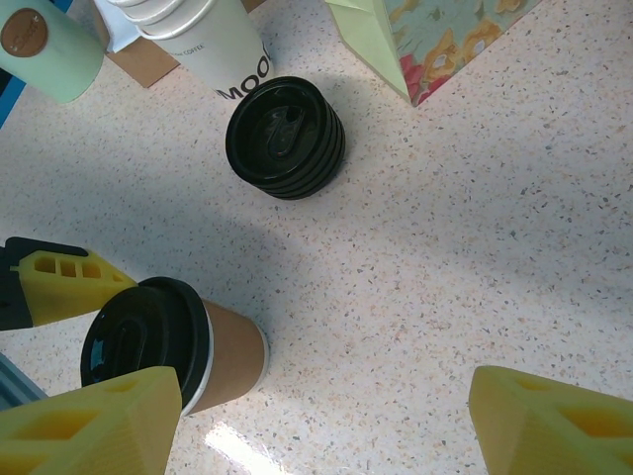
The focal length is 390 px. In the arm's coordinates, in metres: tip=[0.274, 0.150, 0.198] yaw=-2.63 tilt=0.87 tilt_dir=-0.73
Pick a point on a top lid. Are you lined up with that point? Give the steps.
Top lid: pixel (278, 128)
Spot straight below the gripper: (425, 381)
Gap right in the picture ≈ -0.091 m
Gap up in the picture ≈ 0.196 m
Picture right, in the arm's axes = (cos(yaw), sin(yaw)) = (cos(-2.63), sin(-2.63)) = (-0.872, -0.490)
Picture up, in the arm's axes = (-sin(yaw), cos(yaw)) = (0.490, -0.872)
Move = gap right × picture right + gap up × picture up = -0.091 × (-0.872, -0.490) + 0.196 × (0.490, -0.872) = (0.175, -0.126) m
New position = tip + move = (0.274, 0.150) + (0.175, -0.126) = (0.449, 0.024) m
Length of the move = √(0.175² + (-0.126)²) = 0.216 m
Lined up (within 0.02 m)? 0.216 ≥ 0.02, so no
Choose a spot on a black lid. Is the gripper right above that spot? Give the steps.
Black lid: pixel (152, 324)
Spot straight below the gripper: (425, 381)
Gap right in the picture ≈ -0.132 m
Gap up in the picture ≈ 0.032 m
Picture right, in the arm's axes = (cos(yaw), sin(yaw)) = (cos(-2.63), sin(-2.63)) = (-0.872, -0.490)
Picture up, in the arm's axes = (-sin(yaw), cos(yaw)) = (0.490, -0.872)
Move = gap right × picture right + gap up × picture up = -0.132 × (-0.872, -0.490) + 0.032 × (0.490, -0.872) = (0.131, 0.037) m
New position = tip + move = (0.274, 0.150) + (0.131, 0.037) = (0.405, 0.187) m
Length of the move = √(0.131² + 0.037²) = 0.136 m
Lined up (within 0.02 m)? 0.136 ≥ 0.02, so no
